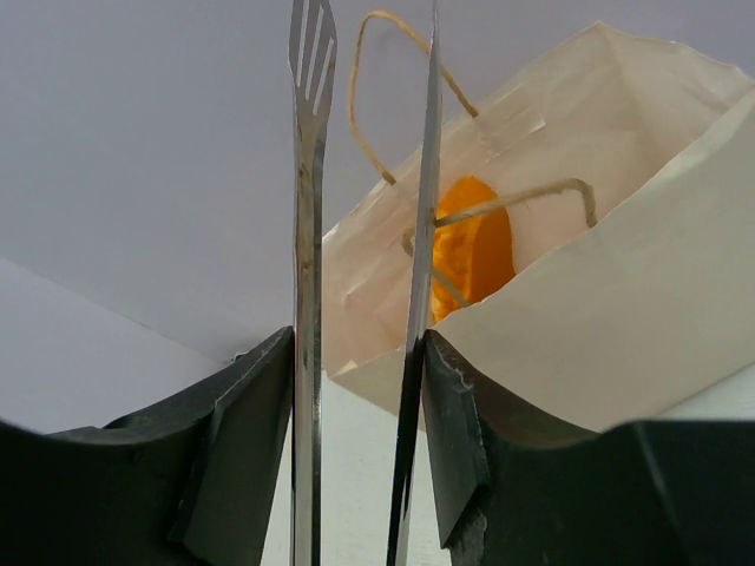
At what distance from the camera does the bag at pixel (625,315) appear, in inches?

about 11.0 inches

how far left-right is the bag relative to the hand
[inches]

right: 6.2 inches

